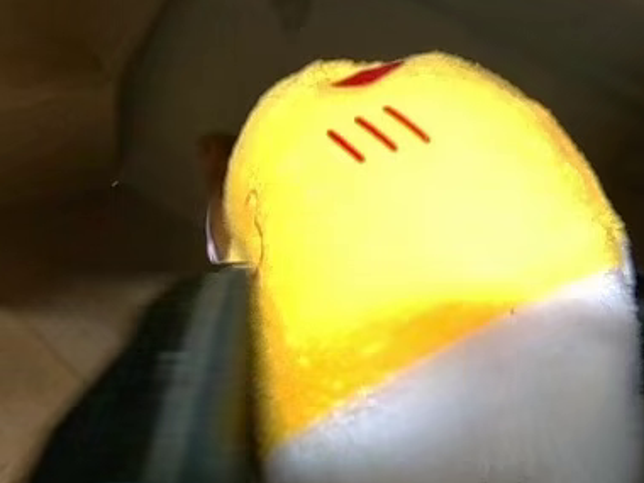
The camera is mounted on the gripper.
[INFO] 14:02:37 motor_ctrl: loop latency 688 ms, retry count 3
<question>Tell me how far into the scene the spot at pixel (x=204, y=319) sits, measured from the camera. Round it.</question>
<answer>8 cm.</answer>
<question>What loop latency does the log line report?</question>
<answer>The log line reports a loop latency of 688 ms.</answer>
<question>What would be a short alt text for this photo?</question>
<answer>Close-up of a fuzzy yellow-and-white object</answer>
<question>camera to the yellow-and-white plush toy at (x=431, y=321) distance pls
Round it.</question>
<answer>7 cm.</answer>
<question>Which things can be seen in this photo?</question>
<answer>A rounded yellow-and-white fuzzy object with red marks, a blurry dark shape at the lower left, and a dim brownish background.</answer>
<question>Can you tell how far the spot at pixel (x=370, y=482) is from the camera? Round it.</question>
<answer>7 cm.</answer>
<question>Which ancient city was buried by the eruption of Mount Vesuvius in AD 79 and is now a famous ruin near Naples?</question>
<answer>Pompeii</answer>
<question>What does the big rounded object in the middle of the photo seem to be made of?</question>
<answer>It seems to be made of soft, fuzzy fabric, like plush.</answer>
